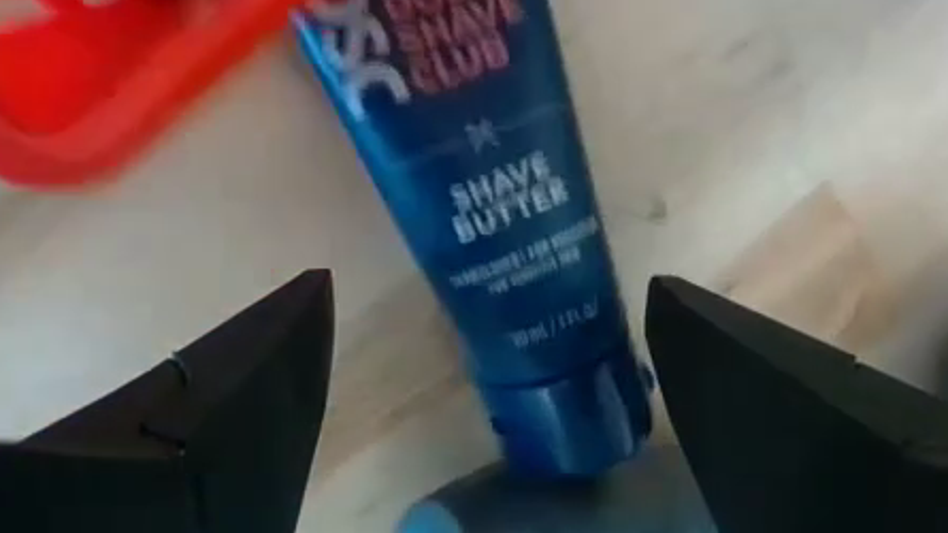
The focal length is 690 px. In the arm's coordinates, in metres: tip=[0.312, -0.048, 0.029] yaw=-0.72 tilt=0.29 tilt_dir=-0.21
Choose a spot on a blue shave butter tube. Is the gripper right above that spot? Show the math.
Blue shave butter tube: at (478, 197)
Going straight down, the gripper lands at: (493, 302)
Gap right in the picture ≈ -0.002 m
Gap up in the picture ≈ 0.018 m
Picture right, in the arm's axes = (cos(yaw), sin(yaw)) = (cos(-0.72), sin(-0.72)) = (0.752, -0.659)
Picture up, in the arm's axes = (-sin(yaw), cos(yaw)) = (0.659, 0.752)
Move = gap right · picture right + gap up · picture up = -0.002 · (0.752, -0.659) + 0.018 · (0.659, 0.752) = (0.010, 0.015) m
New position = tip + move = (0.312, -0.048) + (0.010, 0.015) = (0.322, -0.033) m
Length of the move = √(0.010² + 0.015²) = 0.018 m
Lined up (within 0.02 m)? 0.018 < 0.02, so yes
